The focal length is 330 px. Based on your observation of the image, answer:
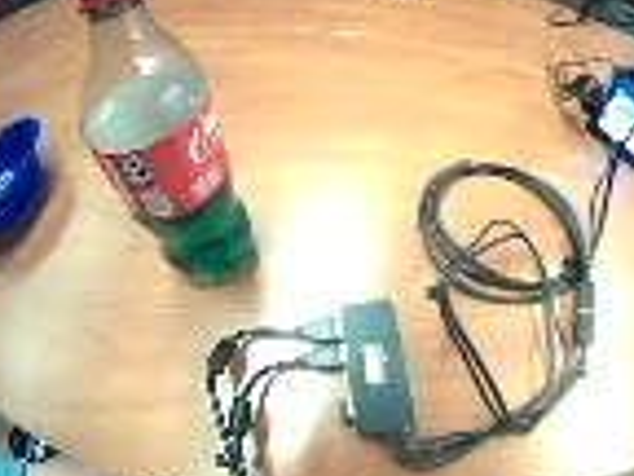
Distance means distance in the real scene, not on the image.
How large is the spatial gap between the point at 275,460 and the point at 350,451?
50 mm

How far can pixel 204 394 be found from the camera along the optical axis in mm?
230

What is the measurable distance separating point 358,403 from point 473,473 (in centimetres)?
9.2

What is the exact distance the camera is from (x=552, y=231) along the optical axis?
267 mm

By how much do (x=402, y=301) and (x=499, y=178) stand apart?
176mm

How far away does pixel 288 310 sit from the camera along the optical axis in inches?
10.12

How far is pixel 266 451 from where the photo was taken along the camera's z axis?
206 millimetres

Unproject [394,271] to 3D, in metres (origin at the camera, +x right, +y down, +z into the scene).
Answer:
(0.060, 0.027, 0.263)

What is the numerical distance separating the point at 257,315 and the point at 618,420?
297 millimetres

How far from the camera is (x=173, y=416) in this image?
0.222 m

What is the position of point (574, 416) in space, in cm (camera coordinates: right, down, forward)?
(17.9, 14.0, 17.7)

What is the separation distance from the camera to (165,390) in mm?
233

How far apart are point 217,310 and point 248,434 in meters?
0.093

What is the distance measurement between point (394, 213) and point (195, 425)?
23.0 centimetres

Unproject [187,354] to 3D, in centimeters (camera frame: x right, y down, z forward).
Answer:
(-10.1, 8.4, 24.7)

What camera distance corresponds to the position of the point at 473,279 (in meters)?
0.246

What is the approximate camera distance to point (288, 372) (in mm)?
234

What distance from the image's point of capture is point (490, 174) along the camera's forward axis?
308 mm
